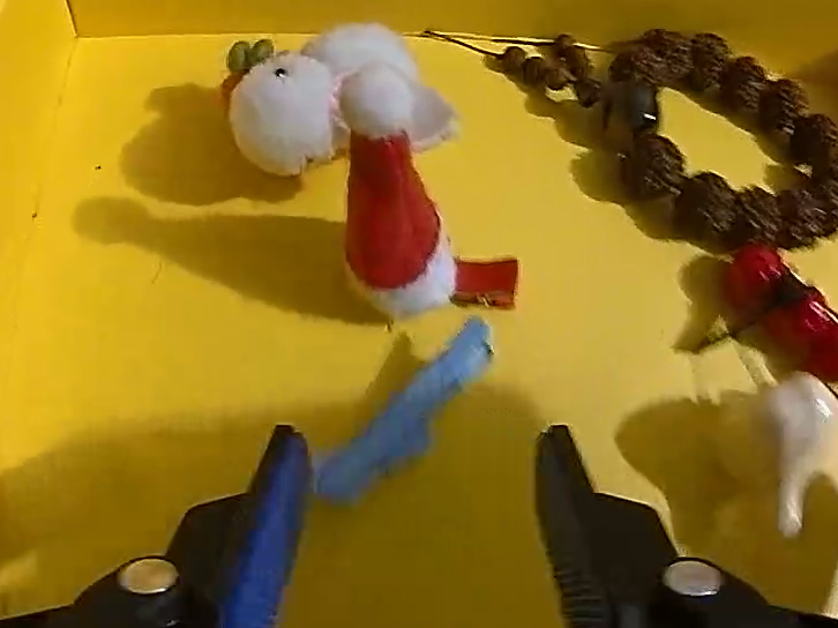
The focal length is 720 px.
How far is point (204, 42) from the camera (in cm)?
21.9
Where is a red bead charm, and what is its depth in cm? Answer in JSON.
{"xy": [800, 312], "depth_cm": 18.8}
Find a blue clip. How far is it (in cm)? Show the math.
Position in the image: (408, 416)
Edge pixels: (324, 501), (492, 343)
Span in the image = √((492 − 324)² + (501 − 343)²) = 231 px
True span ≈ 5.7 cm
Depth = focal length × true span / span in the image = 720 × 5.7 / 231 = 17.8 cm
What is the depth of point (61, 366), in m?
0.168
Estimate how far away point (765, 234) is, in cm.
20.0
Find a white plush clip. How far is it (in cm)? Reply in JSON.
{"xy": [292, 104], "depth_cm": 16.5}
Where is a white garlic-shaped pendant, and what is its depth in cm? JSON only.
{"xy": [794, 439], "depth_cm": 15.4}
